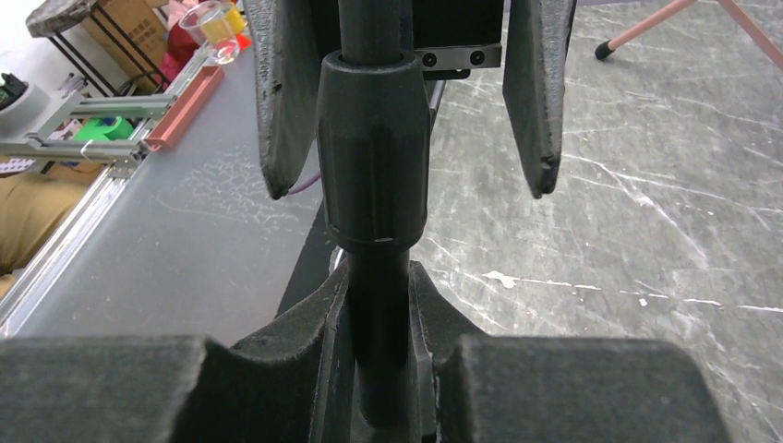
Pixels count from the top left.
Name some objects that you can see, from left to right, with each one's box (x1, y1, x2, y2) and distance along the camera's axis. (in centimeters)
1. aluminum frame: [0, 48, 208, 340]; 58.2 cm
2. green plastic object: [73, 117, 133, 141]; 76.6 cm
3. clear plastic cup: [179, 0, 240, 65]; 80.5 cm

